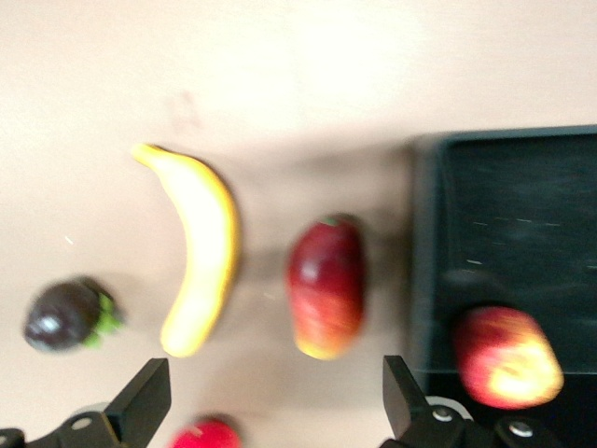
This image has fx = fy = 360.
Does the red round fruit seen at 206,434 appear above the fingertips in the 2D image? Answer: no
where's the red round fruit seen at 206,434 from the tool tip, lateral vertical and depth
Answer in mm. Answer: left 83 millimetres, down 156 millimetres, forward 174 millimetres
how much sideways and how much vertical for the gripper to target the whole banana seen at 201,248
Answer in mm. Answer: left 72 millimetres, up 34 millimetres
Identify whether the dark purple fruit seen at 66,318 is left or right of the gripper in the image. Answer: left
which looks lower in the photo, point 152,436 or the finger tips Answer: point 152,436
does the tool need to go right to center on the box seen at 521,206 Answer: yes
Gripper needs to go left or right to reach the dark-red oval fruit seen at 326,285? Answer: right
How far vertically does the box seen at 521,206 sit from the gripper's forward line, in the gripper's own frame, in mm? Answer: up 68 millimetres
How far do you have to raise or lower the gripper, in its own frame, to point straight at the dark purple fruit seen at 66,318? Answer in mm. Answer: down 26 millimetres
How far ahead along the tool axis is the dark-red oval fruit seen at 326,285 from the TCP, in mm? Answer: roughly 97 millimetres
